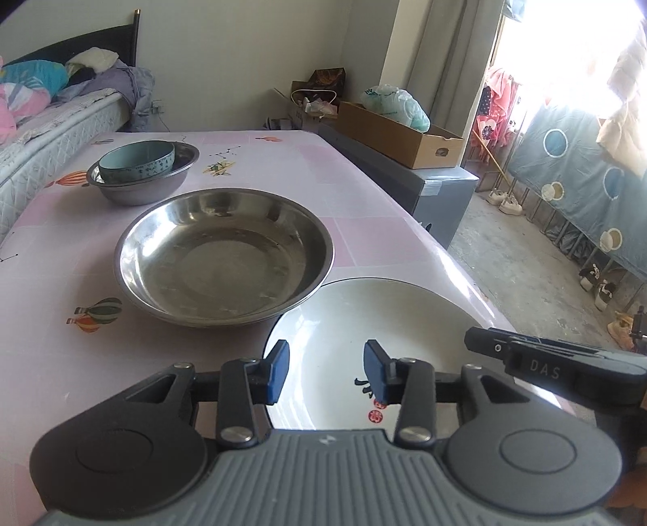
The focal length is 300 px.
From where the picture was taken, point <314, 290> is about twenty-two centimetres away.
The photo places point <297, 505> at a depth of four centimetres.
The actual distance between point <490, 323> and point <552, 310> is close to one hundred twenty-eight centimetres.
